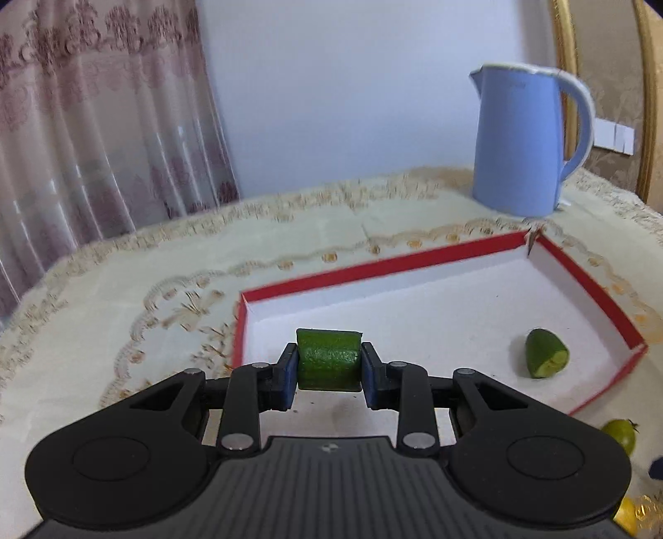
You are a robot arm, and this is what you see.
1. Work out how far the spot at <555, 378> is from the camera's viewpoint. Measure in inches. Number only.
7.2
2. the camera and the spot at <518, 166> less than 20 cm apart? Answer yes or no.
no
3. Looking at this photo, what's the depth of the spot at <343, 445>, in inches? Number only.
2.4
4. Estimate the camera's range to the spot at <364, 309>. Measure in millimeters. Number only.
280
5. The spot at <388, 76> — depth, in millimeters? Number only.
916
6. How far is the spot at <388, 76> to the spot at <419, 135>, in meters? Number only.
0.252
